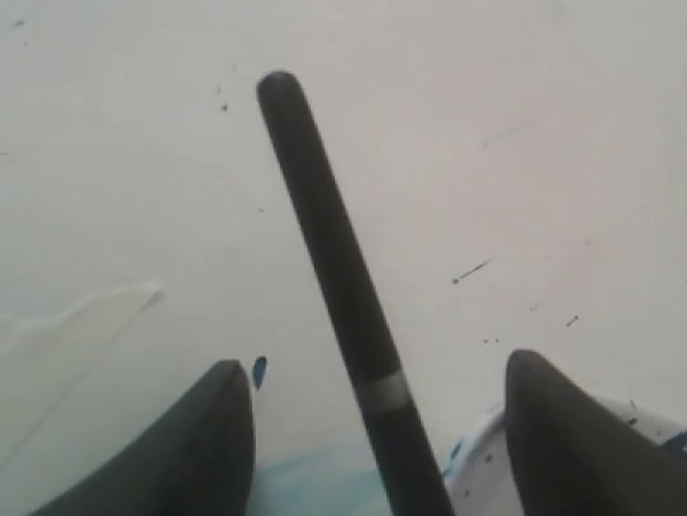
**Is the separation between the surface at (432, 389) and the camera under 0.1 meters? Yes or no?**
No.

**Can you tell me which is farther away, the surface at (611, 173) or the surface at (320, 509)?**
I think the surface at (611, 173).

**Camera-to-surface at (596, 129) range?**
Around 0.217 meters.

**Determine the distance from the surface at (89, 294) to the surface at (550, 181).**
Straight line: 0.141 meters.

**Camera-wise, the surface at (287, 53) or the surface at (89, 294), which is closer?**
Looks like the surface at (89, 294).

